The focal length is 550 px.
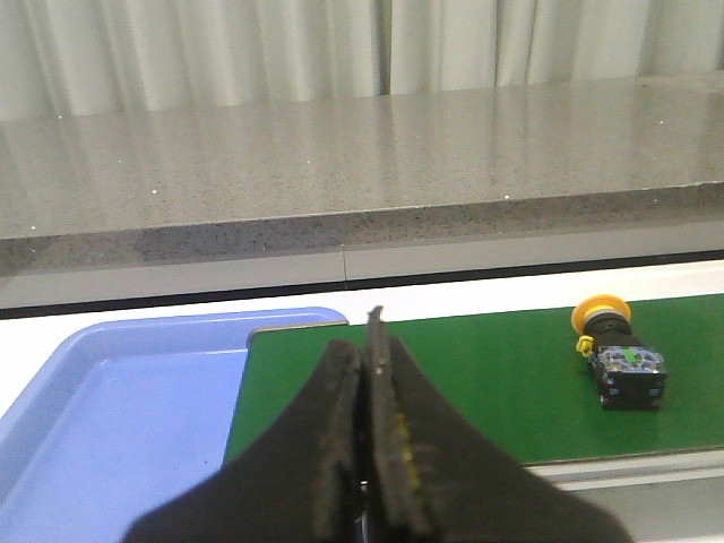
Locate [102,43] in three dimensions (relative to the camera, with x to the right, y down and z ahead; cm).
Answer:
(-48.9, -38.1, 105.0)

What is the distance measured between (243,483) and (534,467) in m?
0.27

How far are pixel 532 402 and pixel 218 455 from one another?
0.730ft

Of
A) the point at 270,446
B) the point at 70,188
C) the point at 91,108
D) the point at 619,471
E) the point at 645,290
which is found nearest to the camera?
the point at 270,446

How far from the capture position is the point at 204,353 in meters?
0.51

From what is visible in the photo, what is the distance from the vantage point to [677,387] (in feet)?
1.13

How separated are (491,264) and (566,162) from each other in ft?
0.55

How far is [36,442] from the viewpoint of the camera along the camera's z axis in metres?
0.41

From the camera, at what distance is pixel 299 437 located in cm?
7.8

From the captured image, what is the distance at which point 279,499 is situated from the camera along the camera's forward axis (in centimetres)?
6.5

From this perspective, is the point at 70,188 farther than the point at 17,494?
Yes

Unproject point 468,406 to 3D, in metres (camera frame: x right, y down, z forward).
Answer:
(0.065, 0.099, 0.343)

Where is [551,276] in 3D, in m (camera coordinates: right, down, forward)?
(0.205, 0.033, 0.605)

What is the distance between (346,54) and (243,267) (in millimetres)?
655

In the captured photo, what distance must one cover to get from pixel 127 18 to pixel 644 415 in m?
1.07

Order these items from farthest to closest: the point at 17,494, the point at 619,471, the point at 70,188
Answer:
the point at 70,188
the point at 17,494
the point at 619,471

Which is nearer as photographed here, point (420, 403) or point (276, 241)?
point (420, 403)

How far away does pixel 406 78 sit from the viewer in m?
1.17

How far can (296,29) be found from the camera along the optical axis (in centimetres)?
107.2

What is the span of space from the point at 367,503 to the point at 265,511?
1.68 inches

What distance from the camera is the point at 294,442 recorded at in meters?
0.08

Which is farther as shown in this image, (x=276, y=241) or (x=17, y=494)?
(x=276, y=241)

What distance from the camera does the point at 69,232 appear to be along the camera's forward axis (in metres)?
0.57
